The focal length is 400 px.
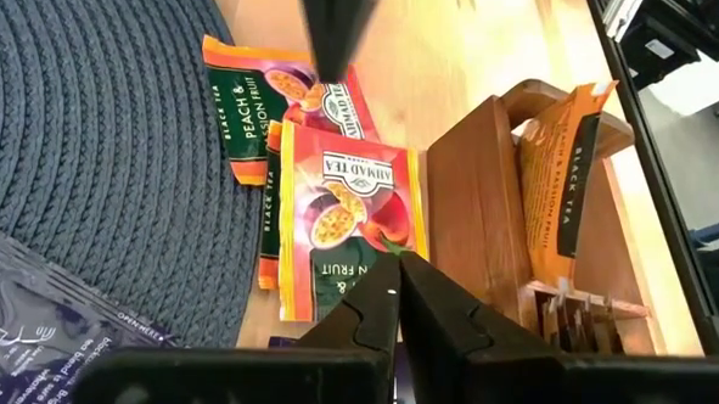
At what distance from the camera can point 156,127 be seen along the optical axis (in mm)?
141

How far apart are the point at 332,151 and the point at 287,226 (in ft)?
0.127

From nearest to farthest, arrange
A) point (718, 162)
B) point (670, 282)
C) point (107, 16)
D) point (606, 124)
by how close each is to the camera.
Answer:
point (107, 16), point (606, 124), point (670, 282), point (718, 162)

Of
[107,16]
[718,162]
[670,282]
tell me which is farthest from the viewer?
[718,162]

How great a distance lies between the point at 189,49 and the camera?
0.160m

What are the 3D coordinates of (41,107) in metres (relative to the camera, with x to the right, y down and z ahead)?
(-0.104, -0.031, 0.126)

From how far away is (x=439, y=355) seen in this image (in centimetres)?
6.6

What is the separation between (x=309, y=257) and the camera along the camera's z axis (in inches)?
5.56

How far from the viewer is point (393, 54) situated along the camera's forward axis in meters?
0.225

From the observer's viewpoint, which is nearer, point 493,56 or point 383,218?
point 383,218

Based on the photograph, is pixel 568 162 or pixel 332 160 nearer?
pixel 568 162

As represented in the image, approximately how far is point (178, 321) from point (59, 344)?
30 mm

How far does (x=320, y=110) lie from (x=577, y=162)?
0.346 ft

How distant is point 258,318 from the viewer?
5.29 inches

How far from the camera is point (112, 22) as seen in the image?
0.485ft

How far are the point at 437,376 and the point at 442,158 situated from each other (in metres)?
0.139

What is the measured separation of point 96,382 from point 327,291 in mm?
105

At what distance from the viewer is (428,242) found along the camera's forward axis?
0.180m

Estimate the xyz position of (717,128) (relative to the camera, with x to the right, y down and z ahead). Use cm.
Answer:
(252.7, -52.1, 280.4)

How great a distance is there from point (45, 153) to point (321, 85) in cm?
11.0

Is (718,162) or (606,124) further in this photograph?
(718,162)

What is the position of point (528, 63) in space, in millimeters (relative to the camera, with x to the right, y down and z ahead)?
(128, -105, 298)

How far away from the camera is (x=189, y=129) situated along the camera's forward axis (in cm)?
14.7
